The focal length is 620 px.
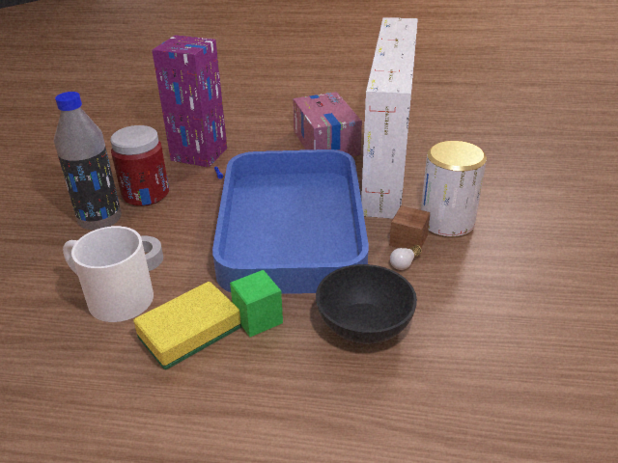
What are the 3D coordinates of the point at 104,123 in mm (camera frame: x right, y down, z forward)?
(-378, -199, 1126)

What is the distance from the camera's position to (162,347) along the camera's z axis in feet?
2.089

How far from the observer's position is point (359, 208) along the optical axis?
817 millimetres

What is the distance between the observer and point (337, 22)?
1.562 metres

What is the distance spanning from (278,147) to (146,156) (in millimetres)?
259

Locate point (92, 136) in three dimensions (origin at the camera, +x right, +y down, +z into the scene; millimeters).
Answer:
(-282, -124, 790)

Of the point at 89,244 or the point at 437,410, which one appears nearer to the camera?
the point at 437,410

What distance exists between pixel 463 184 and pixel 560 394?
0.905 ft

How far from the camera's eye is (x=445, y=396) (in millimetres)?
619

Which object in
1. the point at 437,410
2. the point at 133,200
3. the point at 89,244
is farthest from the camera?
the point at 133,200

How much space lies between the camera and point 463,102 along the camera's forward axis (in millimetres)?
1167

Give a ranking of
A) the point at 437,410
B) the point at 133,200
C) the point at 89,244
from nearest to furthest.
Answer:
1. the point at 437,410
2. the point at 89,244
3. the point at 133,200

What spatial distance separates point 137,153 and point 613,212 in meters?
0.667

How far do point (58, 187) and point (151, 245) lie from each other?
0.828 feet

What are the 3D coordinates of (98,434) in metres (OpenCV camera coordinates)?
(-0.202, 0.196, 0.586)

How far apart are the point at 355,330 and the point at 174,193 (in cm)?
42.1

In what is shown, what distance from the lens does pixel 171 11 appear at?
1.678 m

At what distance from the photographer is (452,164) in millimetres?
769

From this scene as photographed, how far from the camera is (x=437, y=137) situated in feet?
3.472

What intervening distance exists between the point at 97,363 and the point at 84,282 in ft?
0.301

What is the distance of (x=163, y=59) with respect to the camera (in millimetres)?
901
